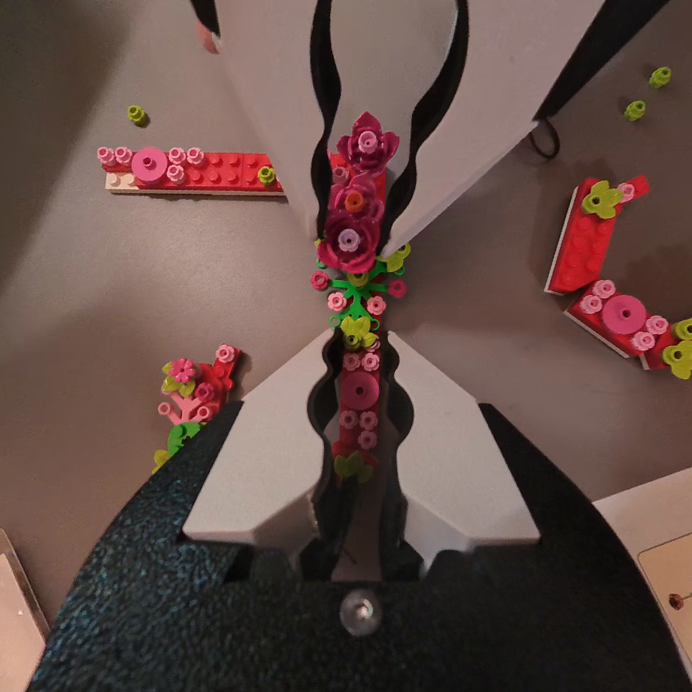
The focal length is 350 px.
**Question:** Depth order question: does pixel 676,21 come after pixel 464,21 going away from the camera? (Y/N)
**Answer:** Y

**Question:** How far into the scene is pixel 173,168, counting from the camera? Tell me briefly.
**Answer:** 163 mm or so.

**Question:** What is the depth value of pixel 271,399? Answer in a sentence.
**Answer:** Its depth is about 96 mm.

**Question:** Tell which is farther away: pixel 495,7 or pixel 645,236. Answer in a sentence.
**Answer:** Pixel 645,236 is the farther one.

